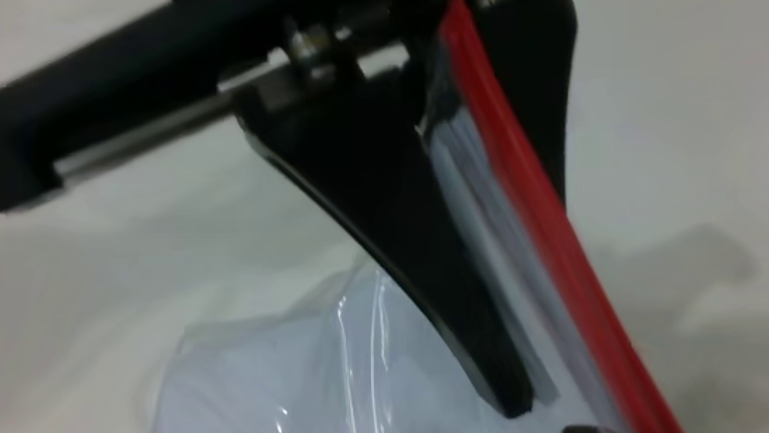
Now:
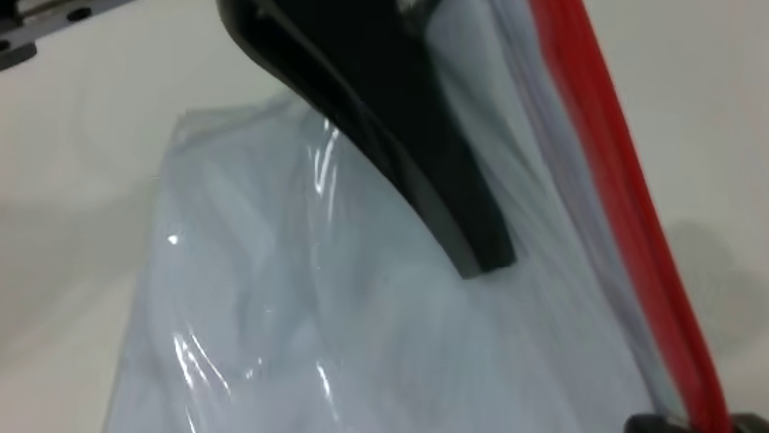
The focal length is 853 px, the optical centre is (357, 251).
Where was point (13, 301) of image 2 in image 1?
[49, 337]
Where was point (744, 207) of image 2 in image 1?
out of view
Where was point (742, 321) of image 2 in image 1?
out of view
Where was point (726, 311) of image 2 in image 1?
out of view
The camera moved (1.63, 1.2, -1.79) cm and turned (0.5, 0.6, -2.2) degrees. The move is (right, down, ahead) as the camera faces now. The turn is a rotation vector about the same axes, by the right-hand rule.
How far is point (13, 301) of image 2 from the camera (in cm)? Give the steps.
Same point in image 1: (49, 337)
Lens distortion: small
With the camera's turn undone = (49, 337) rotated by (-0.5, -0.6, 2.2) degrees = (35, 333)
Disparity in y = 333 - 301 = 32 px
Pixels from centre = 333 - 251 = 82 px
Depth = (focal length * move down - pixels from centre * move ahead) / disparity = (853 * 1.2 - 82 * (-1.79)) / 32 = (1023.6 - (-146.78)) / 32 = 1170.38 / 32 = 36.6 cm
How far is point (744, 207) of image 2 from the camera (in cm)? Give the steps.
Same point in image 1: out of view, so can't triangulate
Depth by eye: about 28.9 cm
